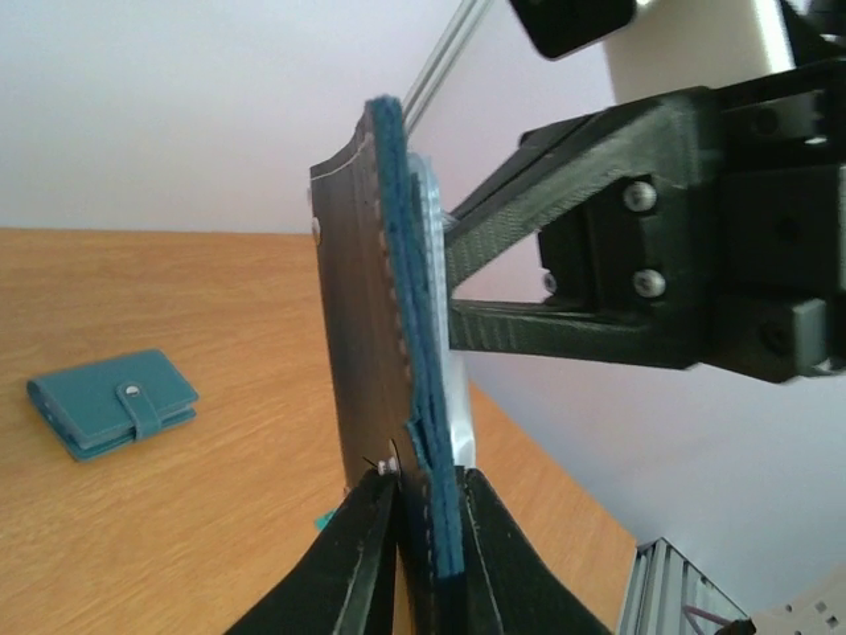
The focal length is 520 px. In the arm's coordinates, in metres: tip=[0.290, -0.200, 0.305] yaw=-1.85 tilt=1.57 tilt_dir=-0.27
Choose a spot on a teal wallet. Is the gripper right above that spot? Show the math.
Teal wallet: pixel (101, 406)
Spot straight below the gripper: below the picture
Offset right in the picture: about -0.126 m
Offset up in the picture: about 0.245 m
Picture right, in the arm's axes = (cos(yaw), sin(yaw)) = (cos(-1.85), sin(-1.85)) = (-0.276, -0.961)
Picture up, in the arm's axes = (-sin(yaw), cos(yaw)) = (0.961, -0.276)
Move = offset right * picture right + offset up * picture up = -0.126 * (-0.276, -0.961) + 0.245 * (0.961, -0.276) = (0.270, 0.053) m
Goal = tip + move = (0.290, -0.200) + (0.270, 0.053) = (0.560, -0.147) m
Distance to move = sqrt(0.270^2 + 0.053^2) = 0.275 m
Lined up (within 0.02 m)? 0.275 >= 0.02, so no
